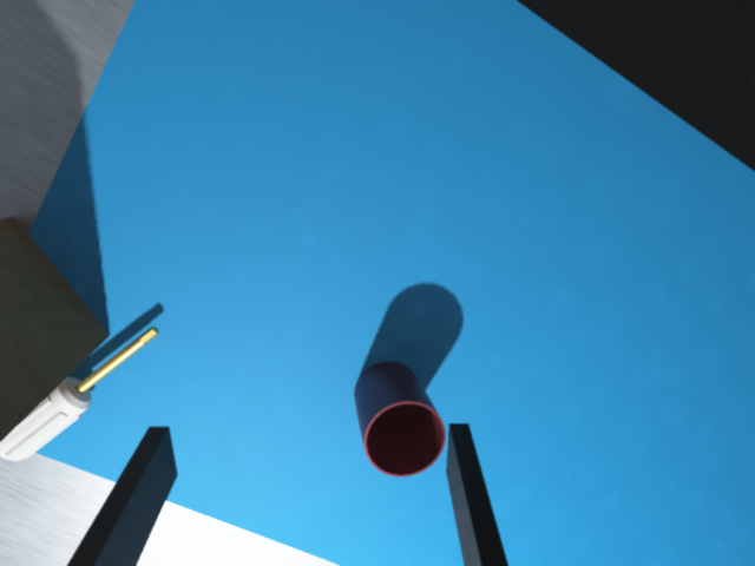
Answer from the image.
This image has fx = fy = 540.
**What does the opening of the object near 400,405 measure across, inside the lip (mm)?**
44

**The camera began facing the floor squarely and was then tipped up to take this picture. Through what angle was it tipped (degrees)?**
16

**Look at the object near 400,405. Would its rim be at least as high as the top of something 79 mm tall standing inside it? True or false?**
False

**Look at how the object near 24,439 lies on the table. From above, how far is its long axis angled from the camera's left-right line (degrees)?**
37

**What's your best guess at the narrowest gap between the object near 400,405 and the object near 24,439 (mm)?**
125

